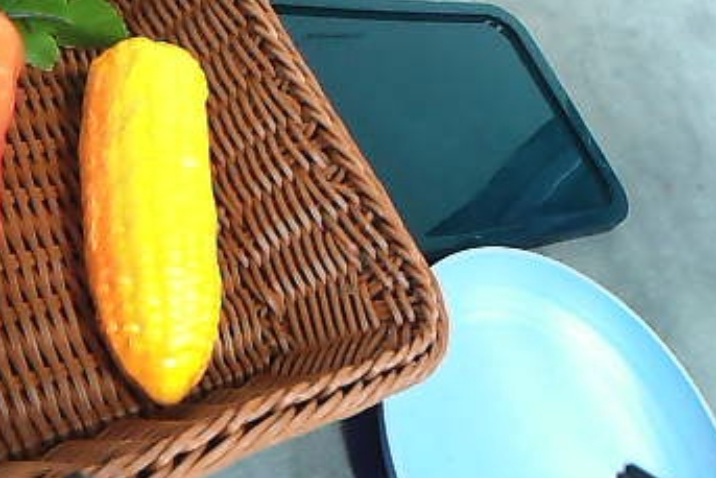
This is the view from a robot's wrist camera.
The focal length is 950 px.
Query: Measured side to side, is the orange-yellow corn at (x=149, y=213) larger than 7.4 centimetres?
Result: No.
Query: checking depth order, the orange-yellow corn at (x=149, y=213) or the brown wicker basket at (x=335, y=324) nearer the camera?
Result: orange-yellow corn
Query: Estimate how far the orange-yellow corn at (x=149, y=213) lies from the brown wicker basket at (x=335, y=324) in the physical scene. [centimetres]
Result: 8.6
